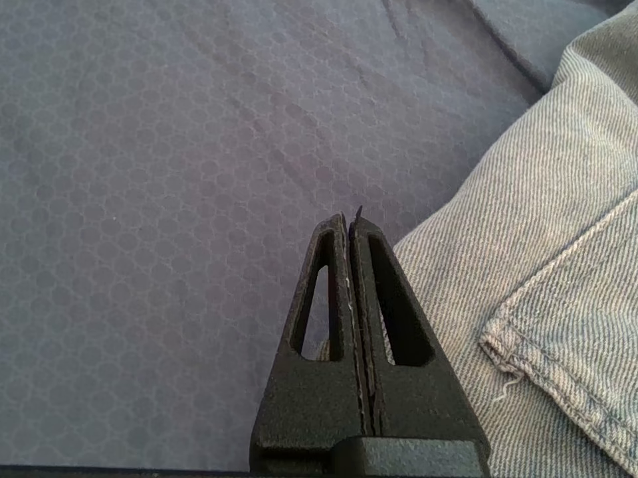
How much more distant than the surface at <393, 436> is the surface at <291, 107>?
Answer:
10 centimetres.
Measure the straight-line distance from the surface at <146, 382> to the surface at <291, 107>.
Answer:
11 centimetres.
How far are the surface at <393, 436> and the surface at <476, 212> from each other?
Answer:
9 centimetres.
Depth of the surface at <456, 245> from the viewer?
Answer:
14 centimetres.
